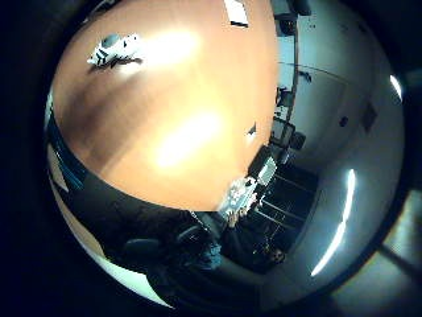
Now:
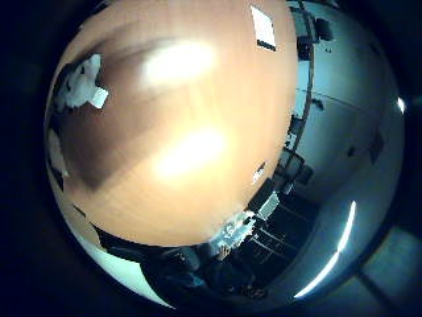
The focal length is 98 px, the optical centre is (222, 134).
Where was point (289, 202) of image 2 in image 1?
[287, 172]
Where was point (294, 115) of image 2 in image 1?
[282, 88]
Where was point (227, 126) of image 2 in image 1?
[215, 81]
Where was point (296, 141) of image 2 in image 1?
[288, 113]
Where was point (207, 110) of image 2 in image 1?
[201, 68]
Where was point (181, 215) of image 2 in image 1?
[188, 161]
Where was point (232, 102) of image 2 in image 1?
[217, 64]
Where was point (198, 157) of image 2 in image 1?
[198, 101]
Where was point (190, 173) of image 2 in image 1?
[193, 114]
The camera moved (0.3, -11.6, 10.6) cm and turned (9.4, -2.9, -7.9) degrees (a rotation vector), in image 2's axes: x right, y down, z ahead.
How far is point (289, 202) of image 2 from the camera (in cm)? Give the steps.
Same point in image 1: (287, 172)
Lens distortion: too large to triangulate
Depth: about 306.5 cm
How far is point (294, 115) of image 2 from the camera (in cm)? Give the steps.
Same point in image 1: (282, 88)
Lens distortion: too large to triangulate
Depth: about 218.0 cm
